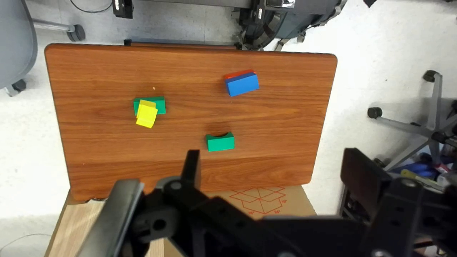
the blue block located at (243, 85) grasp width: 3.7 centimeters.
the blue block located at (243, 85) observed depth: 54.6 centimeters.
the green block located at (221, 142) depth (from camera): 59.3 centimeters.
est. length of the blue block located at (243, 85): 6.7 centimeters.
